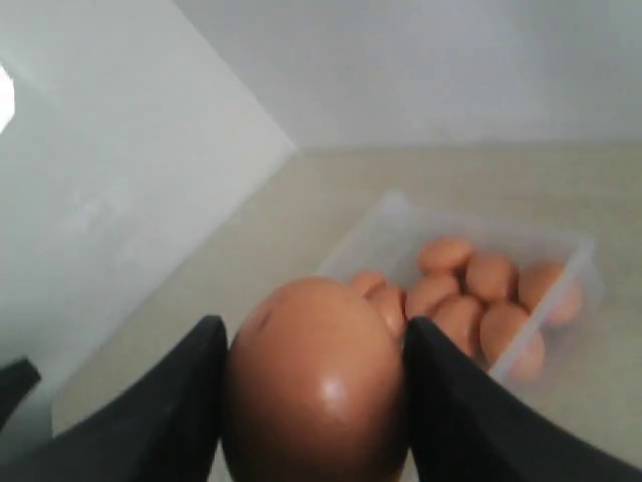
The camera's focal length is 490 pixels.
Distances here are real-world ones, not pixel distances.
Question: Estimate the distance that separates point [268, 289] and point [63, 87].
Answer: About 19 inches apart.

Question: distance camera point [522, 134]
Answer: It's roughly 23 inches from the lens.

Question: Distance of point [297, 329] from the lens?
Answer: About 4 inches from the camera.

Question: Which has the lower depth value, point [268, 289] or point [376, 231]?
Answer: Going with point [376, 231].

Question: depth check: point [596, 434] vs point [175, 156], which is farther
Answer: Point [175, 156] is deeper.

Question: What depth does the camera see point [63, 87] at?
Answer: Roughly 32 inches.

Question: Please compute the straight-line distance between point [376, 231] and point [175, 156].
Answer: Straight line: 21 inches.

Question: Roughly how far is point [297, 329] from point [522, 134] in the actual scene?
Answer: roughly 21 inches

